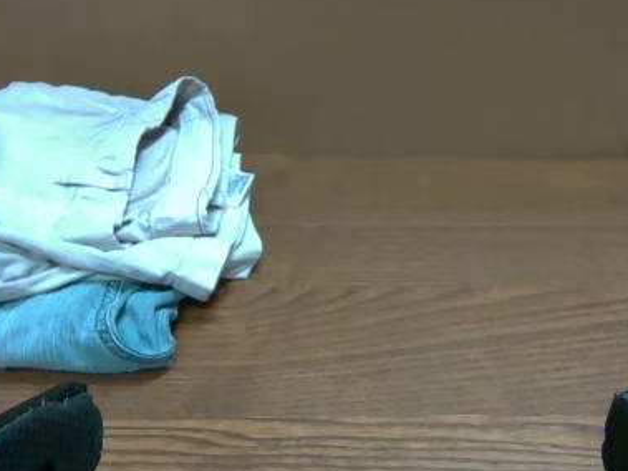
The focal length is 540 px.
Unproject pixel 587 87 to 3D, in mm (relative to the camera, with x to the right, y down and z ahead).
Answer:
(298, -161, 559)

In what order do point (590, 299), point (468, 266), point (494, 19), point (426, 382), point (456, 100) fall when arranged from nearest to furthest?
point (426, 382) → point (590, 299) → point (468, 266) → point (494, 19) → point (456, 100)

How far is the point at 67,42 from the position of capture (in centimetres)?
55.8

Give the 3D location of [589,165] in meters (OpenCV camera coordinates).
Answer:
(0.313, -0.080, 0.585)

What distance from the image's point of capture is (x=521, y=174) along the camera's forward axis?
56.3 cm

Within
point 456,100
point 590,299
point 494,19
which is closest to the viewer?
point 590,299

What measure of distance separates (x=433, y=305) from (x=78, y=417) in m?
0.315

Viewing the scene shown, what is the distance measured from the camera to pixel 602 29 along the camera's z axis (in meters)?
0.521

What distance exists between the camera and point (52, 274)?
1.108ft

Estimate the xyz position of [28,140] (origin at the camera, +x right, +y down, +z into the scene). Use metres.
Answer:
(-0.226, -0.076, 0.443)

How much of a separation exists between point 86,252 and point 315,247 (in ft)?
0.583

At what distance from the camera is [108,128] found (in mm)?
457

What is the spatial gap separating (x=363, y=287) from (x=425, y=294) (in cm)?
4.6

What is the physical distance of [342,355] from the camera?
0.343m

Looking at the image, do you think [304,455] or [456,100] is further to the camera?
[456,100]

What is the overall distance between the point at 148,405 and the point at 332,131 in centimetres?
37.6

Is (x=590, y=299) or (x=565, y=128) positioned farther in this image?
(x=565, y=128)

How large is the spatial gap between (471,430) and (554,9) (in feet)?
1.402

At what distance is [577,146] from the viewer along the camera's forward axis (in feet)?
1.976

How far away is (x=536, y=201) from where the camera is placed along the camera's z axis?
511 mm

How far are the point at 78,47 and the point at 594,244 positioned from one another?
533mm

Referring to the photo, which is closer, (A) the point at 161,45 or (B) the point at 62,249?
(B) the point at 62,249

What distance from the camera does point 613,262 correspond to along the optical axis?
0.420 metres
